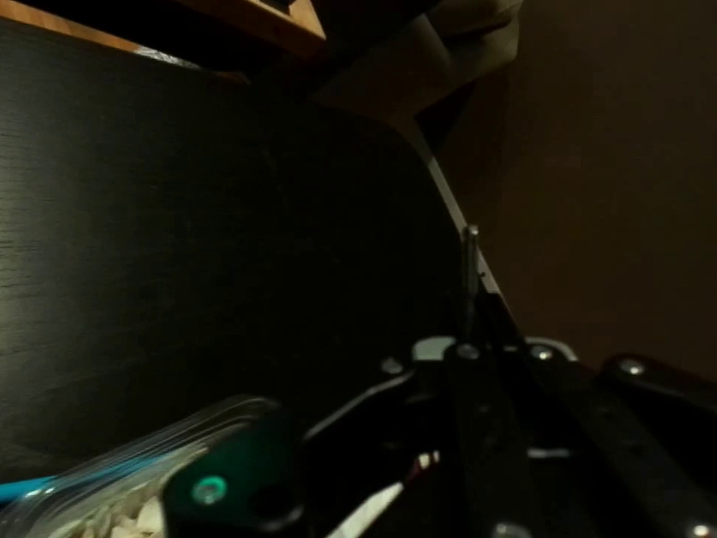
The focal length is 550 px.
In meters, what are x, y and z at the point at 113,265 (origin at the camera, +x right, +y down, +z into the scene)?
(-0.137, -0.002, 0.311)

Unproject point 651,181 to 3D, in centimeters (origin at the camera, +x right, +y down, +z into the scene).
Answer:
(96.9, -28.8, 179.4)

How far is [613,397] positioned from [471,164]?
209.7cm

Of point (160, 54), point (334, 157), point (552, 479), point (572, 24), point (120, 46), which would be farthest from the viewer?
point (572, 24)

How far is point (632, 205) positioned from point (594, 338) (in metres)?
0.523

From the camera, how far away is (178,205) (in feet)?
1.201

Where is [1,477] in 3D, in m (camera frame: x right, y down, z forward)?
(-0.148, 0.086, 0.230)

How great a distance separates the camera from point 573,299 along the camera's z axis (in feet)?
6.700

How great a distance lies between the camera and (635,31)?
1723 millimetres

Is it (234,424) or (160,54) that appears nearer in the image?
(234,424)

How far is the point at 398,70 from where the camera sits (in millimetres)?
1599

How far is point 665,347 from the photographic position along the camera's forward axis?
192.9 cm

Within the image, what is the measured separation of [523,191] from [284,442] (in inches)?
81.27

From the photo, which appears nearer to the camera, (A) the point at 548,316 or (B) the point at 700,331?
(B) the point at 700,331

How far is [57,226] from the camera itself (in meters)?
0.296

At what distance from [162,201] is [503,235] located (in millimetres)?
1888

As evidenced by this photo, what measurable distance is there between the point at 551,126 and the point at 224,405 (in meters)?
1.869

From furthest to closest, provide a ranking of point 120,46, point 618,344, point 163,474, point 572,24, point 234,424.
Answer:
1. point 618,344
2. point 572,24
3. point 120,46
4. point 234,424
5. point 163,474

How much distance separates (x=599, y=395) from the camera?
0.336 feet

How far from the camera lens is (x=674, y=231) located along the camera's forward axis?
1.800m

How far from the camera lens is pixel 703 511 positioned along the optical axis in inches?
2.80

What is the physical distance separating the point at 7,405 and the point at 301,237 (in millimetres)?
246

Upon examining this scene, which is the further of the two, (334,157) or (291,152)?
(334,157)
